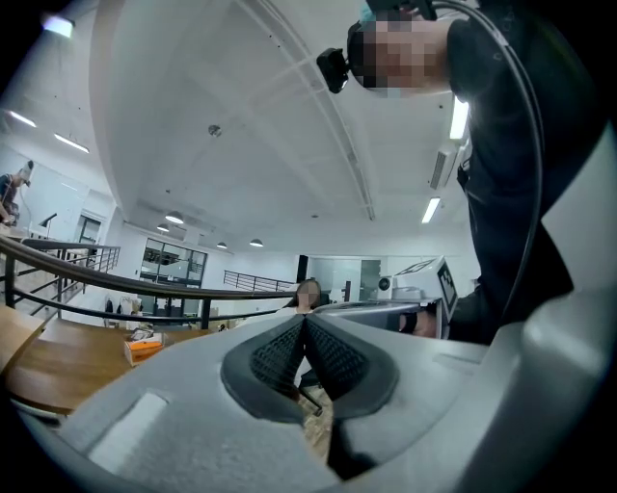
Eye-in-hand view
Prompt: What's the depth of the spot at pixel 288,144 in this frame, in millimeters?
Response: around 2570 mm

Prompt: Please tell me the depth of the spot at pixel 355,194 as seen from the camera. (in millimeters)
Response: around 3900 mm

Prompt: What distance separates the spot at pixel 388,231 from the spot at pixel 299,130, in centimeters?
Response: around 420.3 cm

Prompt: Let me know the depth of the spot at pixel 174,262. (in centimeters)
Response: around 596.1 cm

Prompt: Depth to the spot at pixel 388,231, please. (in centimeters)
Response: around 472.7 cm

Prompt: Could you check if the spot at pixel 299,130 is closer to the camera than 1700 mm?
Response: no

